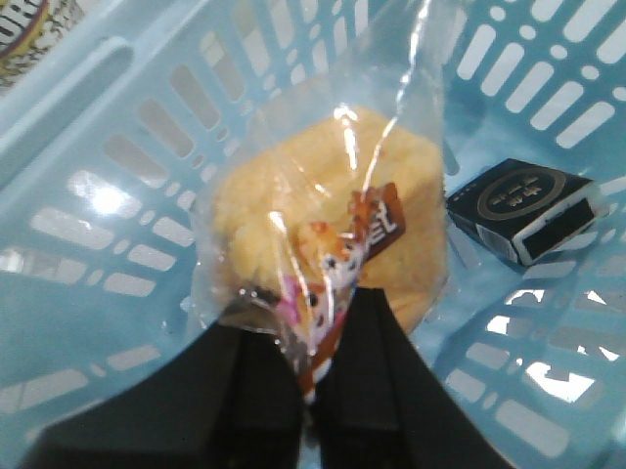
Find which of the spot at pixel x=164, y=176 and the spot at pixel x=295, y=370 lies farther from the camera.
Options: the spot at pixel x=164, y=176 | the spot at pixel x=295, y=370
the spot at pixel x=164, y=176
Depth estimate for the spot at pixel x=553, y=184, please.
Options: 26.3 cm | 244.8 cm | 116.3 cm | 55.3 cm
26.3 cm
Could you estimate how much farther the spot at pixel x=603, y=411 is from the camera than the spot at pixel x=202, y=368?
Options: 13.6 cm | 7.8 cm | 23.7 cm
7.8 cm
